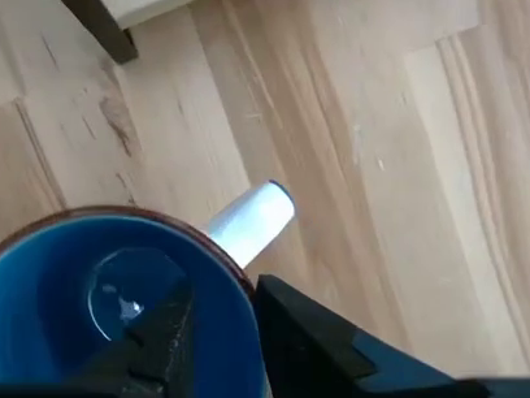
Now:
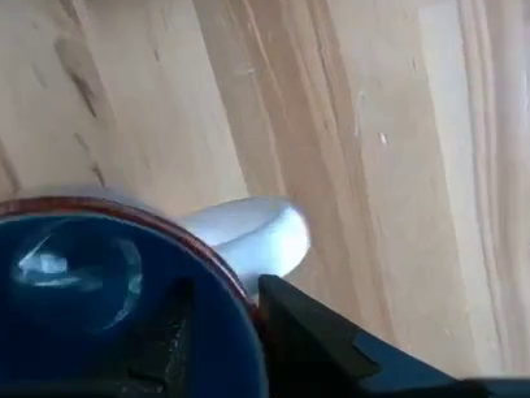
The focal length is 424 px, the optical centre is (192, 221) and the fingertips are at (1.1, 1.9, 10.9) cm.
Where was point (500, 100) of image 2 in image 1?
[491, 128]
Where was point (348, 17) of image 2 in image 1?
[340, 65]
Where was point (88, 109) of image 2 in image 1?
[124, 149]
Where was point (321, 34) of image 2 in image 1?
[317, 81]
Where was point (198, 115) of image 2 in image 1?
[214, 151]
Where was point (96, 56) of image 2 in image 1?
[131, 109]
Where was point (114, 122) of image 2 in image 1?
[145, 158]
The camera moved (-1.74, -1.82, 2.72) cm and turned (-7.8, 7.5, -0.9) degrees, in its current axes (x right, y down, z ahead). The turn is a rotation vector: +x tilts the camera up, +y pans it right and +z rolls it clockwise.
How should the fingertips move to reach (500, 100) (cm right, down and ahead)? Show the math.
Same point in image 1: (491, 128)
Lens distortion: small
With the camera's turn undone = (491, 128) rotated by (7.8, -7.5, 0.9) degrees = (425, 79)
Disparity in x = 425 - 500 = -75 px
Pixels from centre = 425 - 192 = 233 px
Depth = (focal length · move right - pixels from centre · move ahead) / disparity = (424 · (-1.74) - 233 · 2.72) / (-75) = (-737.76 - 633.76) / (-75) = -1371.52 / (-75) = 18.3 cm
Right of the camera ≈ 13.5 cm
Down from the camera ≈ -5.3 cm
From the fingertips = (right, down, depth) - fingertips = (13.5, -5.3, 18.3) - (1.1, 1.9, 10.9) = (12.4, -7.2, 7.4) cm
Is that point where the fingertips would close? no
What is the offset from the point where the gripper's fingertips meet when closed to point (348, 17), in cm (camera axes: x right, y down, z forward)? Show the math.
Same point in image 1: (340, 65)
Lens distortion: small
With the camera's turn undone = (340, 65) rotated by (7.8, -7.5, 0.9) degrees = (290, 5)
Disparity in x = 290 - 348 = -58 px
Pixels from centre = 290 - 192 = 98 px
Depth = (focal length · move right - pixels from centre · move ahead) / disparity = (424 · (-1.74) - 98 · 2.72) / (-58) = (-737.76 - 266.56) / (-58) = -1004.32 / (-58) = 17.3 cm
Right of the camera = (x - centre x) · depth / focal length = (348 - 192) · 17.3 / 424 = 6.4 cm
Down from the camera = (y - centre y) · depth / focal length = (17 - 221) · 17.3 / 424 = -8.3 cm
From the fingertips = (right, down, depth) - fingertips = (6.4, -8.3, 17.3) - (1.1, 1.9, 10.9) = (5.3, -10.2, 6.4) cm
Is that point where the fingertips would close? no
